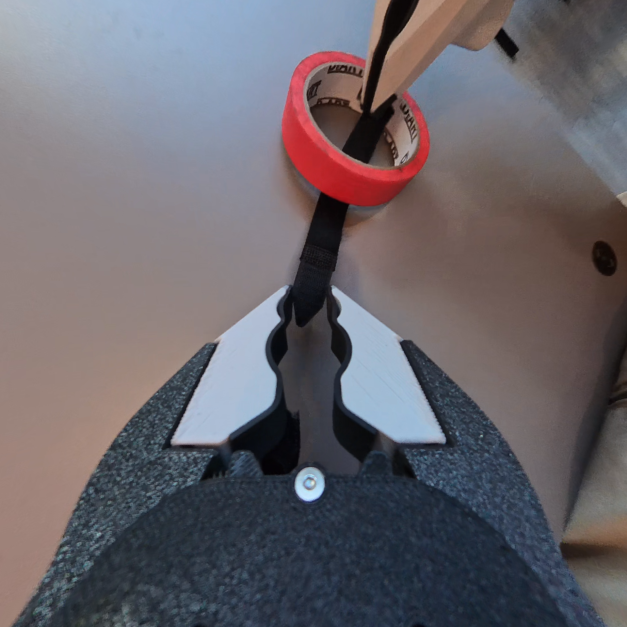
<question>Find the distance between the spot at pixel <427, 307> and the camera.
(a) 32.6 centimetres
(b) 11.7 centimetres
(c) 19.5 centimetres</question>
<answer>c</answer>
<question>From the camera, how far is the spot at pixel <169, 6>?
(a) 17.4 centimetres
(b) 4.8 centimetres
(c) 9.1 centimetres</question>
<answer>a</answer>
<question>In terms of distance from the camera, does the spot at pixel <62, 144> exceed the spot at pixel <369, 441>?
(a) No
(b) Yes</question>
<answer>b</answer>
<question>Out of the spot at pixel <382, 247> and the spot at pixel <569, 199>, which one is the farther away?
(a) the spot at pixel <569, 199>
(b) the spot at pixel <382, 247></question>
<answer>a</answer>
